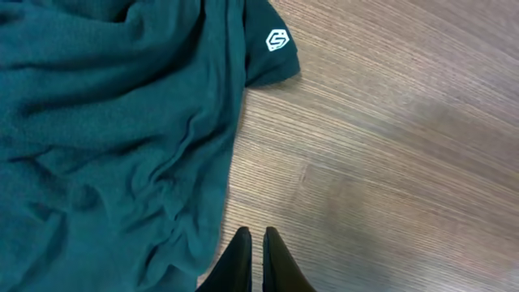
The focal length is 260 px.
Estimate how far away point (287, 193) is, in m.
0.227
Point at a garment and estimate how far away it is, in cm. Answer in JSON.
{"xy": [126, 72], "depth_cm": 14.5}
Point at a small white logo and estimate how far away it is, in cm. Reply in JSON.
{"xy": [278, 39], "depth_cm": 20.9}
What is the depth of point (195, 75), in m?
0.163
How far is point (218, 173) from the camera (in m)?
0.209
